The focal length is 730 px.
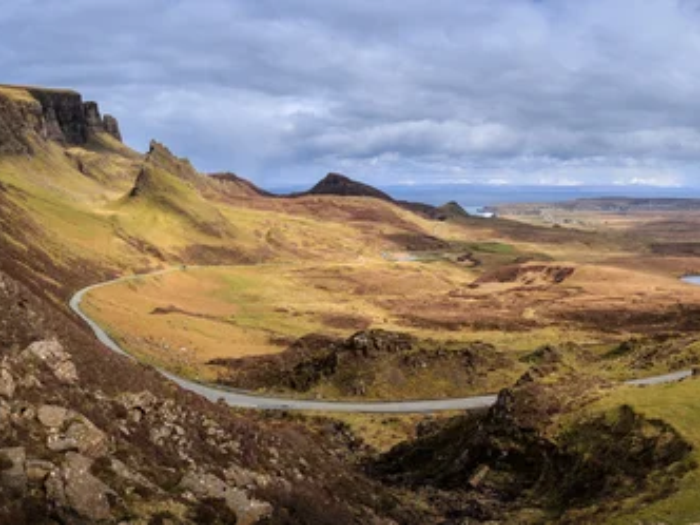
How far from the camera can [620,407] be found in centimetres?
4849

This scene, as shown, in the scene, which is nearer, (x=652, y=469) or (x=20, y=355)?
(x=20, y=355)

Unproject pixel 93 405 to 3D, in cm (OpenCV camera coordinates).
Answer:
(-1159, 648, 3274)

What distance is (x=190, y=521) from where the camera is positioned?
2732cm

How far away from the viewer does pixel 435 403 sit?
2976 inches

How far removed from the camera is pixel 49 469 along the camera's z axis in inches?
970

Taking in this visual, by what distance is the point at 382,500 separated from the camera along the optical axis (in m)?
43.6

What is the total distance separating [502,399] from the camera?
54237 millimetres

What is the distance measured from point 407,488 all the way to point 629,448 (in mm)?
14941

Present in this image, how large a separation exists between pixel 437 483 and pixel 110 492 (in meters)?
30.4

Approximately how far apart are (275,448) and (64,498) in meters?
20.1

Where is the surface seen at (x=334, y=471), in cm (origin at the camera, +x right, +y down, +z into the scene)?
(-99, 1292, 4505)

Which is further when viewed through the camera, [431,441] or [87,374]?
[431,441]

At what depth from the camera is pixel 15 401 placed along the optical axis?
28.5m

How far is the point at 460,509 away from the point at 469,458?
25.6 feet

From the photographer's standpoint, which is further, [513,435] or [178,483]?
[513,435]

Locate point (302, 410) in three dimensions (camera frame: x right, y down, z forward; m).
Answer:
(-4.77, 14.79, 72.88)

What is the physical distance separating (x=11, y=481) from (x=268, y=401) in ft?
177

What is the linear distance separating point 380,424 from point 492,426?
16602 millimetres

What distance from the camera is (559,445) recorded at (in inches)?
1902

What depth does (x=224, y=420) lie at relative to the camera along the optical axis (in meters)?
42.1

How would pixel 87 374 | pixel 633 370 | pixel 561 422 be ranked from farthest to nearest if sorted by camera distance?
pixel 633 370 → pixel 561 422 → pixel 87 374

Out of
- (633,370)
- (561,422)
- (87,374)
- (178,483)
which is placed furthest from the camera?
(633,370)
